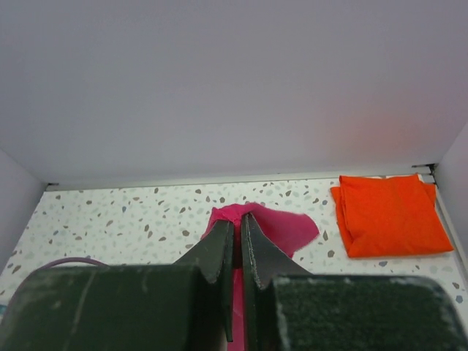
the cloth at x=387, y=217 breadth (millimeters) = 212
